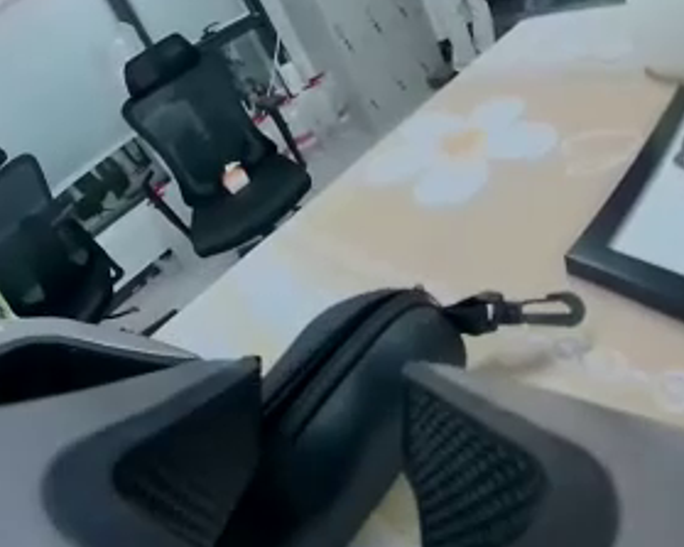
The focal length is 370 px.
Does the spot at pixel (650, 244) or the spot at pixel (11, 87) sit farther from the camera?
=> spot at pixel (11, 87)
Can you estimate how far the spot at pixel (11, 87) is from the spot at pixel (650, 244) (centimetres)?
=> 284.2
From the viewpoint of this shot, is the spot at pixel (283, 229) under 20 cm away? Answer yes or no.
=> no
Can you estimate how far the spot at pixel (57, 327) is from the spot at pixel (511, 145) (centimetres)?
=> 33.3
